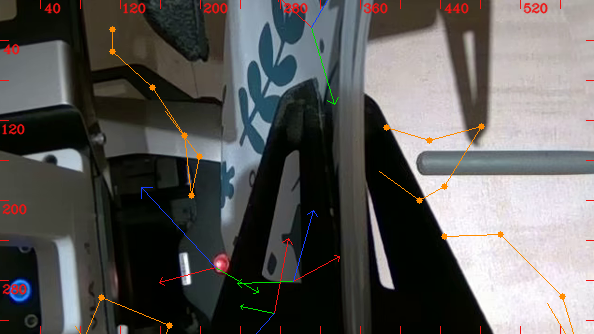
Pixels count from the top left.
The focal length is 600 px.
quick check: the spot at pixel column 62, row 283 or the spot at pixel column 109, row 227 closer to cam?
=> The spot at pixel column 62, row 283
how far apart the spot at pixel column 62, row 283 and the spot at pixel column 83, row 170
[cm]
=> 8.9 cm
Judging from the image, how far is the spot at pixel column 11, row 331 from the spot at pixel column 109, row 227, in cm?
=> 10.1 cm
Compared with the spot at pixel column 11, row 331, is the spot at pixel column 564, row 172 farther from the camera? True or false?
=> False
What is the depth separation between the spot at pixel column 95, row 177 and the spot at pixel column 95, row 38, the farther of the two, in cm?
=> 63.7 cm
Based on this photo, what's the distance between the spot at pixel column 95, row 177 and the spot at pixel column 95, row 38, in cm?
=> 71.8 cm
